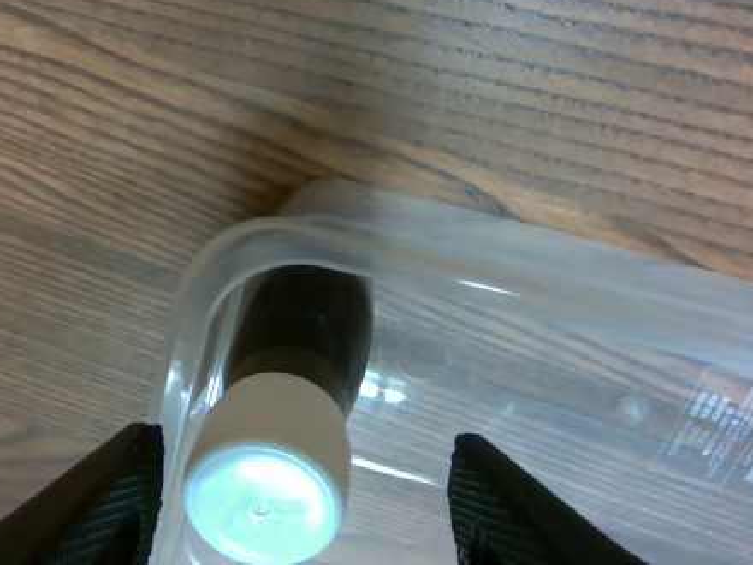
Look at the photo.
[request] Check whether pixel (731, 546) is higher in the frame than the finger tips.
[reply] no
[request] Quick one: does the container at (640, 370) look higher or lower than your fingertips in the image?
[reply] higher
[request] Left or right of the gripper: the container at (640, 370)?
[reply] right
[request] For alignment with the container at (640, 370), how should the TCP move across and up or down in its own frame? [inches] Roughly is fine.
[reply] 5 inches to the right, 2 inches down
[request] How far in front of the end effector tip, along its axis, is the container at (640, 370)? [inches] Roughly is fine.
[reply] 4 inches
